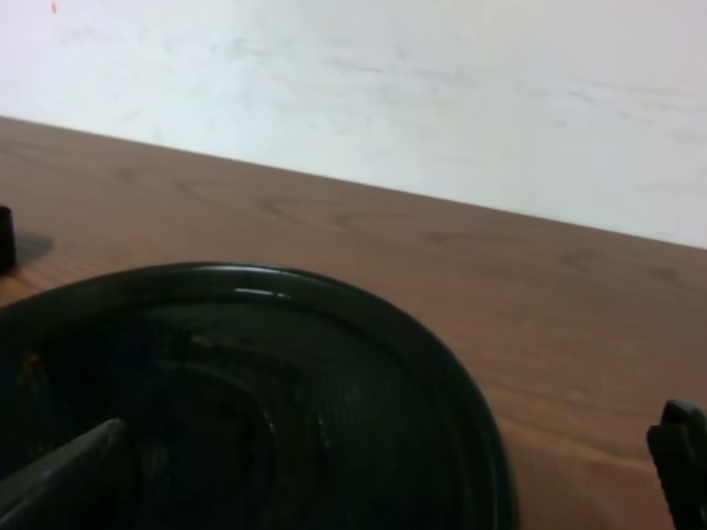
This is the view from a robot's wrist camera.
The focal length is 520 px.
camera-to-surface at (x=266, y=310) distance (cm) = 41
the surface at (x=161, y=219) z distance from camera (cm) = 54
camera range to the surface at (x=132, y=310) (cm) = 40
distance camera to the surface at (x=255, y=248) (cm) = 50
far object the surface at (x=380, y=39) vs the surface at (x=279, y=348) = surface at (x=380, y=39)
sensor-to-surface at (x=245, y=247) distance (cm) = 50
